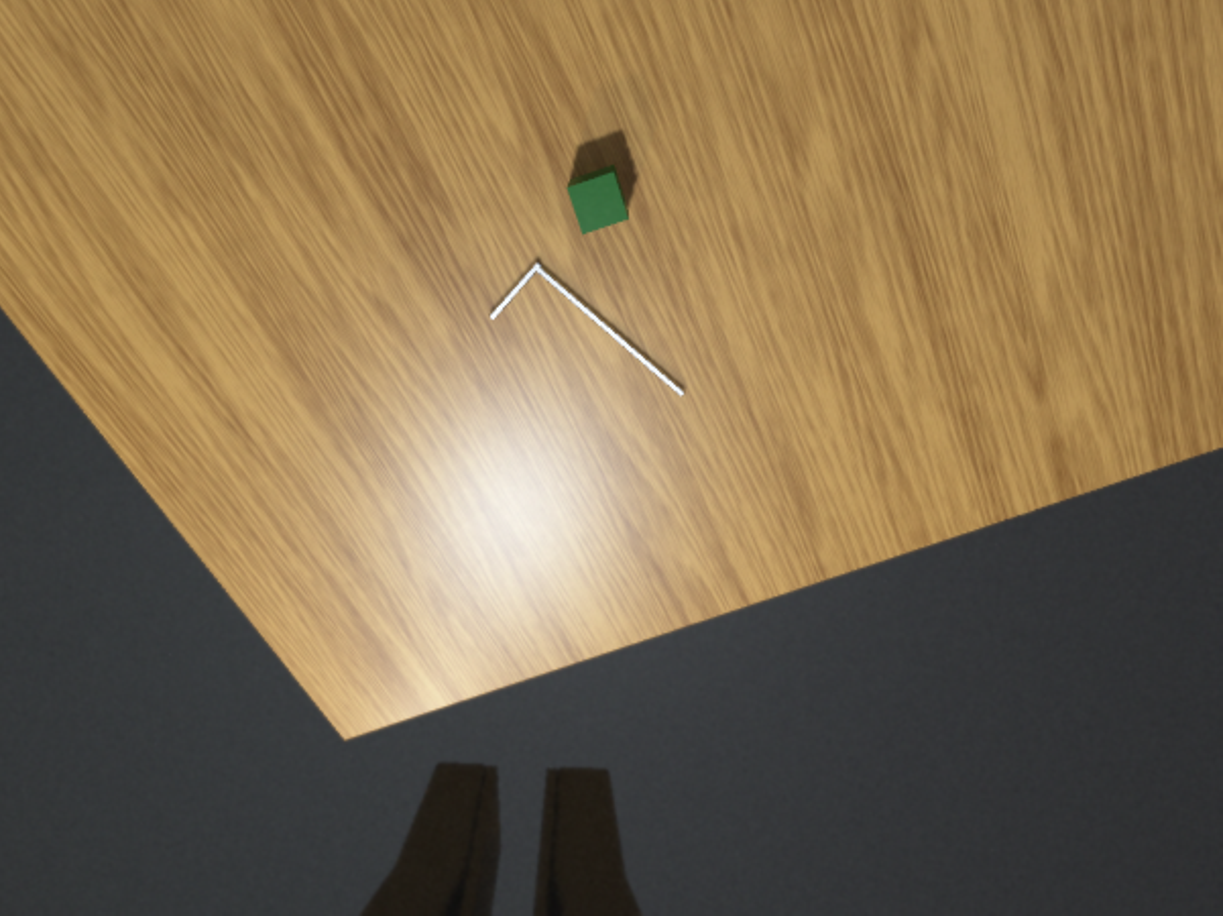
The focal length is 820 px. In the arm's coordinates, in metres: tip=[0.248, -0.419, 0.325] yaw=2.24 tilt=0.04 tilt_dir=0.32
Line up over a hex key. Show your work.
Hex key: pixel (589, 312)
Spot straight below the gripper: (591, 286)
Gap right in the image ≈ -0.001 m
Gap up in the image ≈ -0.011 m
Image right, in the arm's axes = (cos(yaw), sin(yaw)) = (cos(2.24), sin(2.24)) = (-0.620, 0.784)
Image up, in the arm's axes = (-sin(yaw), cos(yaw)) = (-0.784, -0.620)
Move = gap right × image right + gap up × image up = -0.001 × (-0.620, 0.784) + (-0.011) × (-0.784, -0.620) = (0.009, 0.006) m
Target = tip + move = (0.248, -0.419) + (0.009, 0.006) = (0.257, -0.413) m
Distance to move = √(0.009² + 0.006²) = 0.011 m
Lined up before the move (within 0.02 m)? 0.011 < 0.02, so yes
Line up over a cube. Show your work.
Cube: pixel (599, 200)
Spot straight below the gripper: (591, 286)
Gap right in the image ≈ 0.003 m
Gap up in the image ≈ 0.037 m
Image right, in the arm's axes = (cos(yaw), sin(yaw)) = (cos(2.24), sin(2.24)) = (-0.620, 0.784)
Image up, in the arm's axes = (-sin(yaw), cos(yaw)) = (-0.784, -0.620)
Move = gap right × image right + gap up × image up = 0.003 × (-0.620, 0.784) + 0.037 × (-0.784, -0.620) = (-0.031, -0.021) m
Target = tip + move = (0.248, -0.419) + (-0.031, -0.021) = (0.217, -0.440) m
Distance to move = √((-0.031)² + (-0.021)²) = 0.037 m
Lined up before the move (within 0.02 m)? 0.037 ≥ 0.02, so no
